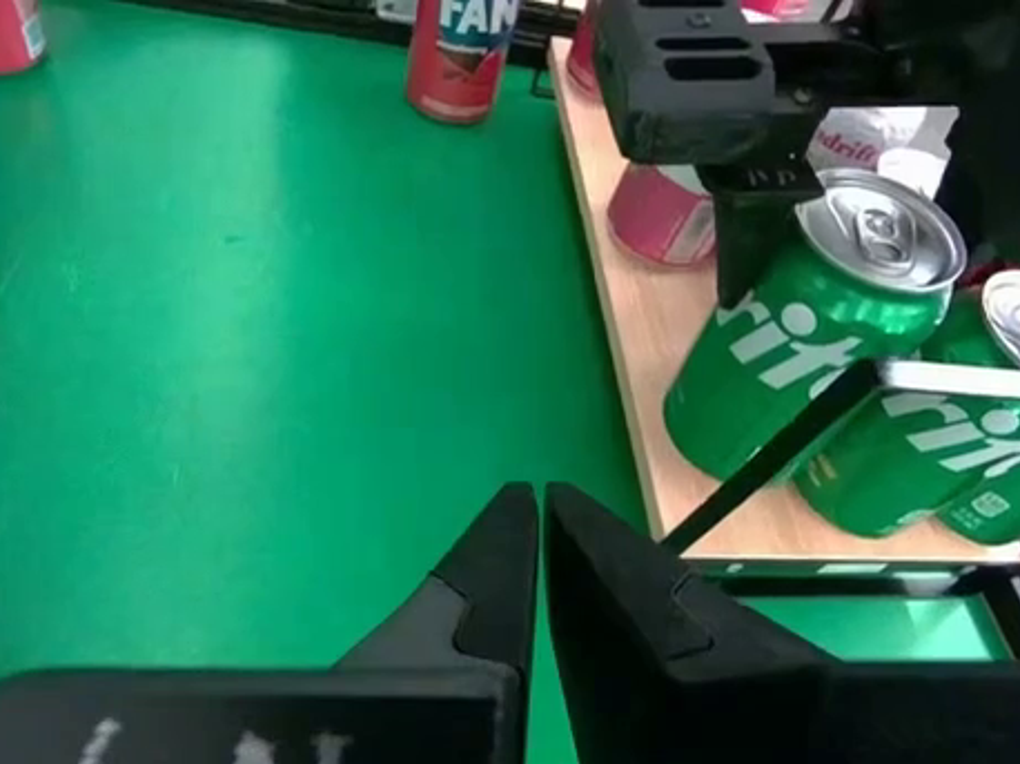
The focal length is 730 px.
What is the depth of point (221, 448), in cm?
33.6
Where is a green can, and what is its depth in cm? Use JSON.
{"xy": [847, 304], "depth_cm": 21.5}
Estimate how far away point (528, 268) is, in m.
0.448
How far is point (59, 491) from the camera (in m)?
0.308
